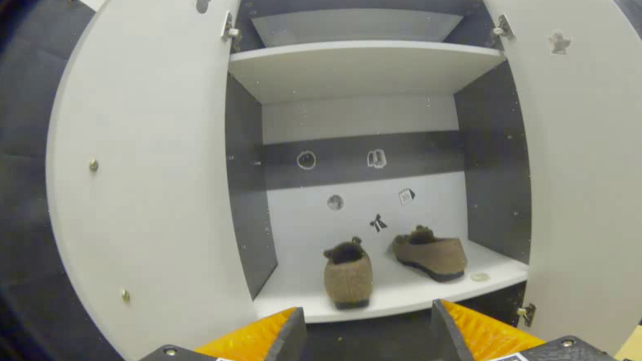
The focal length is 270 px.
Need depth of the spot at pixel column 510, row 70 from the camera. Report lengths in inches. about 14.7 inches
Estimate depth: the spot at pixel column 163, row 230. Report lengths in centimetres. about 21.2 centimetres
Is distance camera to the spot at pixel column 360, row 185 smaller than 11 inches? no
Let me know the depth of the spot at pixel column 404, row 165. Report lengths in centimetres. about 64.2 centimetres
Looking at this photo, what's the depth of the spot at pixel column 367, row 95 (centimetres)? about 64.2 centimetres
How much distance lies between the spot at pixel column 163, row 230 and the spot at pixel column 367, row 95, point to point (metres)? about 0.590 metres
